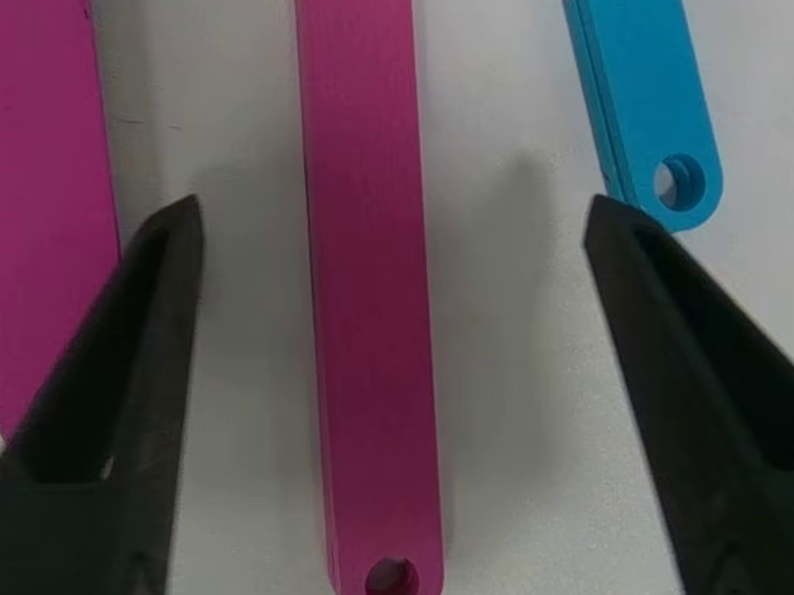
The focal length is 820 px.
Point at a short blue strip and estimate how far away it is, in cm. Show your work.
Pixel: (630, 23)
Edge pixels: (569, 27), (682, 1)
Apparent size = √((682 - 569)² + (27 - 1)²) = 116 px
Real size ≈ 2.0 cm
Depth = focal length × real size / apparent size = 820 × 2.0 / 116 = 14.1 cm
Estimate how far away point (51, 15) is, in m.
0.118
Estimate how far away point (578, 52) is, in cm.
14.2
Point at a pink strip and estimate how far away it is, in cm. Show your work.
Pixel: (365, 225)
Edge pixels: (308, 230), (425, 223)
Apparent size = √((425 - 308)² + (230 - 223)²) = 117 px
Real size ≈ 1.9 cm
Depth = focal length × real size / apparent size = 820 × 1.9 / 117 = 13.3 cm
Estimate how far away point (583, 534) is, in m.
0.145
